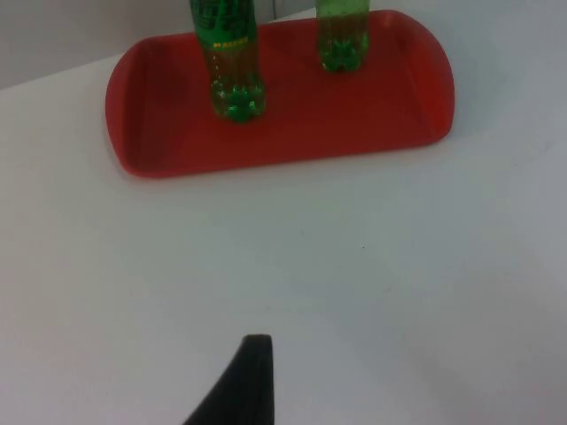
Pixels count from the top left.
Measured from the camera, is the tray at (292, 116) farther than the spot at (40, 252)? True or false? true
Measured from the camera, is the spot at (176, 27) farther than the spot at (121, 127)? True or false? true
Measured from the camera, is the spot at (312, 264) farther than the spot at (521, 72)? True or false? false
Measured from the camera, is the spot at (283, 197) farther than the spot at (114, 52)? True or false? false
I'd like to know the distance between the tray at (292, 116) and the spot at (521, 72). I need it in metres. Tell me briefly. Best guess: 0.277 m.
